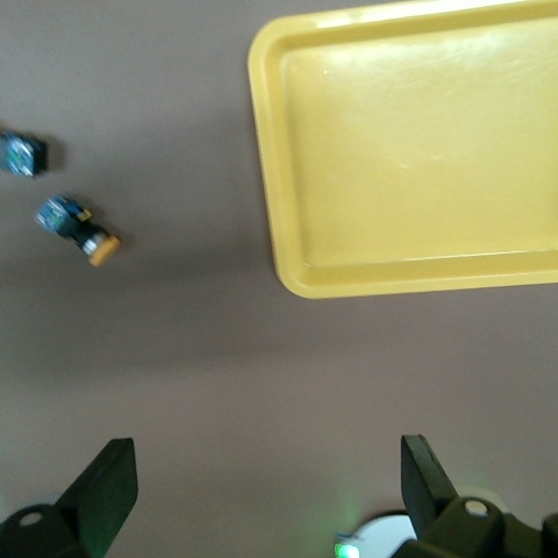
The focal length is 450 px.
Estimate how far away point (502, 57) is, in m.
0.393
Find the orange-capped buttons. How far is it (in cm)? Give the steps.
Position in the image: (78, 227)
Edges: (44, 203), (112, 253)
Size in pixels = √((112 − 44)² + (253 − 203)²) = 84 px
Physical size ≈ 8.3 cm
Distance = focal length × physical size ÷ size in pixels = 450 × 8.3 ÷ 84 = 44.5 cm
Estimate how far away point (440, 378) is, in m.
0.541
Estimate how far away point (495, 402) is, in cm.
55.0
